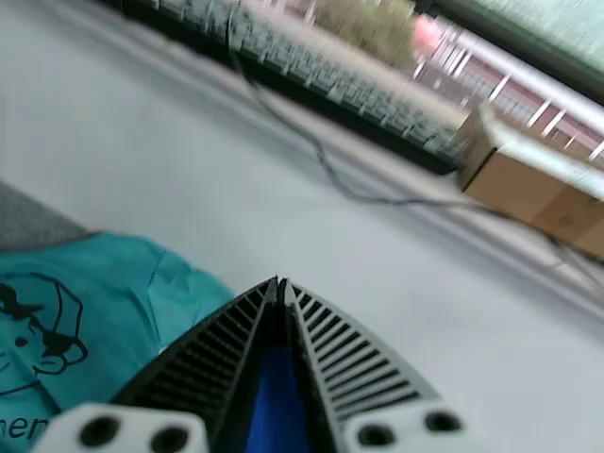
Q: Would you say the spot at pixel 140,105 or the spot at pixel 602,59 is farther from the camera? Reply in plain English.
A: Between the spot at pixel 602,59 and the spot at pixel 140,105, the one that lies farther from the camera is the spot at pixel 602,59.
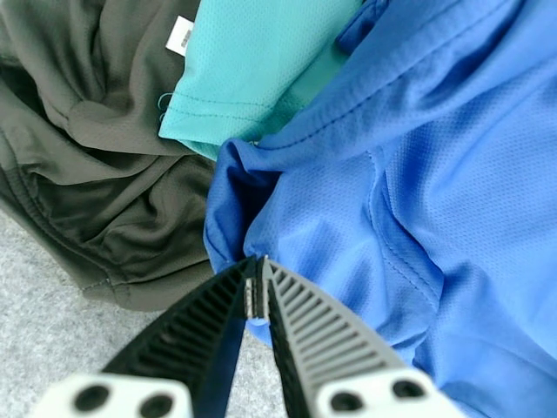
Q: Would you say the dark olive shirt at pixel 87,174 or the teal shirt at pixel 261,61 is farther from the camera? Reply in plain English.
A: Between the teal shirt at pixel 261,61 and the dark olive shirt at pixel 87,174, the one that lies farther from the camera is the dark olive shirt.
